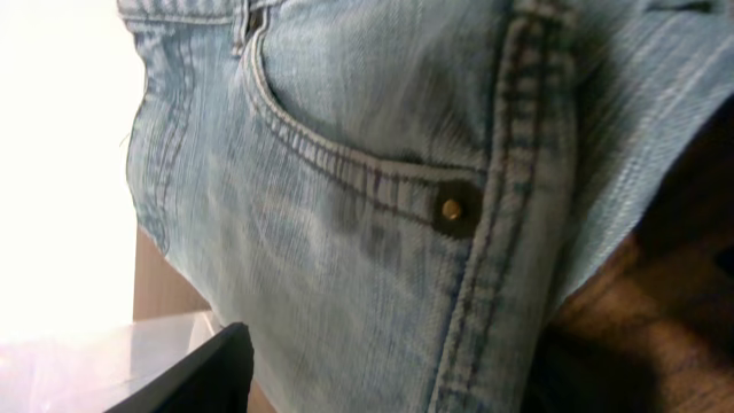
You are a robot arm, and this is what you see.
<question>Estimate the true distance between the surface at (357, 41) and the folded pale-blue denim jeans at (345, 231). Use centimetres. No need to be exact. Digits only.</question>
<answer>5</answer>
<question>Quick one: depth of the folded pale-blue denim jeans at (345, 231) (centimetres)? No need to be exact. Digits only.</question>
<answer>10</answer>
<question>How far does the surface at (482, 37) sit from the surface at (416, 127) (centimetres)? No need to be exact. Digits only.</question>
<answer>2</answer>
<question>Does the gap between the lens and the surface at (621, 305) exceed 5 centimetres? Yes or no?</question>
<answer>Yes</answer>
